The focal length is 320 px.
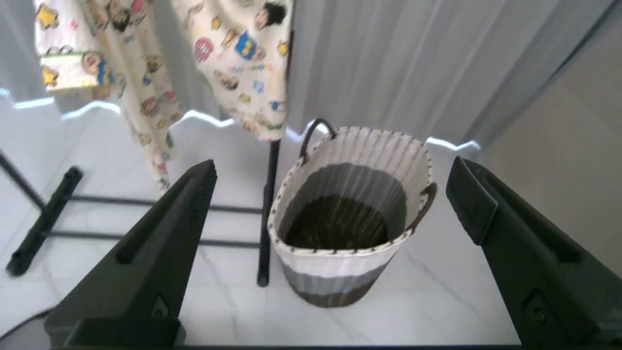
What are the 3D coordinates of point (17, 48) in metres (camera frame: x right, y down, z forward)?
(-1.117, -0.472, 1.177)

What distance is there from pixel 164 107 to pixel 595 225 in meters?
1.300

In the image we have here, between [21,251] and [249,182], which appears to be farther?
[249,182]

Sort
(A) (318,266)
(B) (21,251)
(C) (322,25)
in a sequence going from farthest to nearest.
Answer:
(C) (322,25), (B) (21,251), (A) (318,266)

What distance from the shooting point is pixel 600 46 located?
1.066 metres

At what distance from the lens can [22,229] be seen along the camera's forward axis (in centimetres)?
96.3

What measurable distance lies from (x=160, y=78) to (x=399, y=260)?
0.950 meters

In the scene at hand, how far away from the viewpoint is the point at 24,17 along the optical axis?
1086mm

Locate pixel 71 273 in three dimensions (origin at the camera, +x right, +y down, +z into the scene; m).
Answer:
(-0.708, 0.301, 0.909)

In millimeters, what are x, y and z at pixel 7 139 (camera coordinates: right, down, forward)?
(-1139, -121, 1155)

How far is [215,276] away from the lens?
0.987m

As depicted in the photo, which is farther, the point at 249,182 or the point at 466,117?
the point at 466,117

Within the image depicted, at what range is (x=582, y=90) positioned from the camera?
109.7cm

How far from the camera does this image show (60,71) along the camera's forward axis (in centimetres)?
35.4

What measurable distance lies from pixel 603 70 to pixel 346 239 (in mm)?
1038

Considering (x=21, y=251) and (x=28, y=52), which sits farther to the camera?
(x=28, y=52)

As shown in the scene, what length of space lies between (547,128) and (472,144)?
48.8cm

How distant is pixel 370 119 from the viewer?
5.041 ft

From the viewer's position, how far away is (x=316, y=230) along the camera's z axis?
114.6cm

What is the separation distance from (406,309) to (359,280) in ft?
1.260

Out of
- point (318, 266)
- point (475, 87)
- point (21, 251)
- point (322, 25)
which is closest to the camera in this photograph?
point (318, 266)

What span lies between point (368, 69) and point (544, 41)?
2.354 ft

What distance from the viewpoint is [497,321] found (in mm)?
1057
